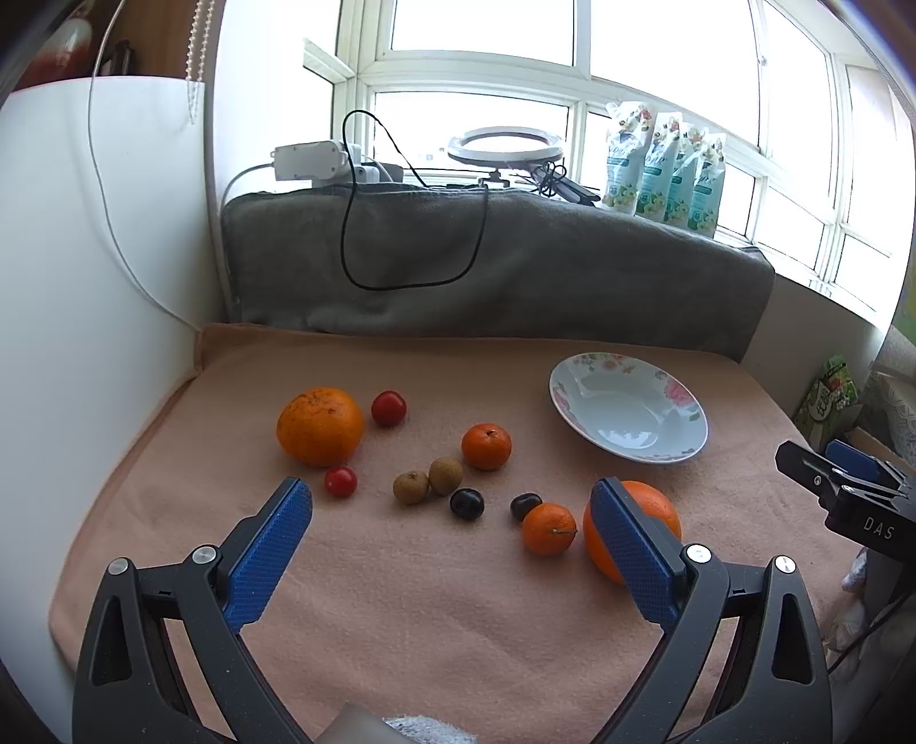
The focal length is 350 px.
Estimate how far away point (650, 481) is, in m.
0.272
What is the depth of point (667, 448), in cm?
28.8
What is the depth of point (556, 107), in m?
0.859
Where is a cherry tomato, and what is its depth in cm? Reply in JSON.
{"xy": [388, 408], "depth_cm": 31.7}
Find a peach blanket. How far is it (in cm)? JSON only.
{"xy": [435, 618], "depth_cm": 17.7}
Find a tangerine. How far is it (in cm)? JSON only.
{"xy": [487, 447], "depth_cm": 27.3}
